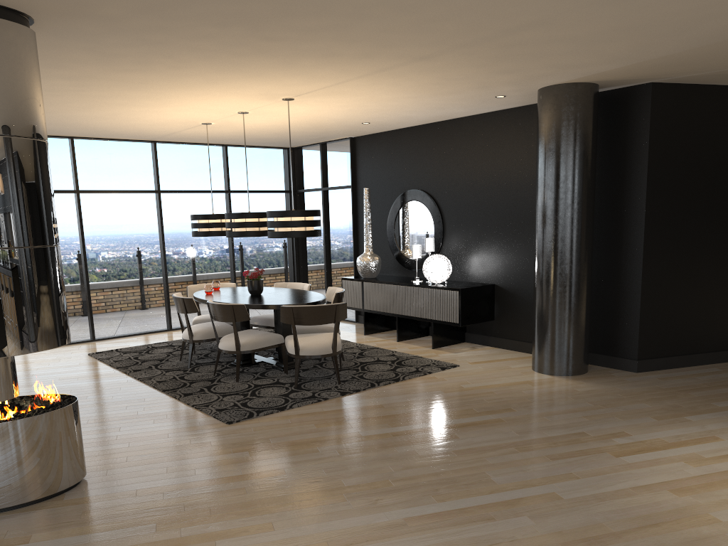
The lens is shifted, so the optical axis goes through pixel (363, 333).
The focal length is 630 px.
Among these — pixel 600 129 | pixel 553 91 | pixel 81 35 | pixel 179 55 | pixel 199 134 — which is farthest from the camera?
pixel 199 134

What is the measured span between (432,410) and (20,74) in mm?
3653

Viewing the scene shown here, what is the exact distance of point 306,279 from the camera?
10527 mm

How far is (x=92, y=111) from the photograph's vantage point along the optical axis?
6461mm

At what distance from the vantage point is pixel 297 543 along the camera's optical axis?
3.14m

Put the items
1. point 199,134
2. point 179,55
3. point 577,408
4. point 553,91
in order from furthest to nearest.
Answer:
point 199,134 → point 553,91 → point 577,408 → point 179,55

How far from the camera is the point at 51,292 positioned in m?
3.63

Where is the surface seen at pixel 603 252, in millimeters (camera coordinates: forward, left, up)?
(6333, -2421, 811)

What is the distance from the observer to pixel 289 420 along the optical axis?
16.6ft

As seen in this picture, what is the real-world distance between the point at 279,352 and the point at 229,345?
637 mm

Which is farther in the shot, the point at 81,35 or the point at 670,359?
the point at 670,359

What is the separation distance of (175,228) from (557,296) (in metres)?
5.78

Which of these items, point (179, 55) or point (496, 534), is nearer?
point (496, 534)

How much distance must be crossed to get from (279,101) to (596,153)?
3.09 meters

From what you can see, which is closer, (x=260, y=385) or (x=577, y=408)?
(x=577, y=408)

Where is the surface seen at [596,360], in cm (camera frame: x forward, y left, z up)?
(654, -242, -29)

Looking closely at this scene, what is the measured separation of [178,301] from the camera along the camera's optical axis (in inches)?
268

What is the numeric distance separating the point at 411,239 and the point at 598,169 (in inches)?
110

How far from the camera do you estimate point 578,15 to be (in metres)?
3.72

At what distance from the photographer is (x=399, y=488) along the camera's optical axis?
3.74 meters

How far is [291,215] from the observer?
5997 millimetres

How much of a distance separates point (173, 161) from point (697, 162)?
6779mm

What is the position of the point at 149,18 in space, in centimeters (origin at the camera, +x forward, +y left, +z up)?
(356, 122, 178)
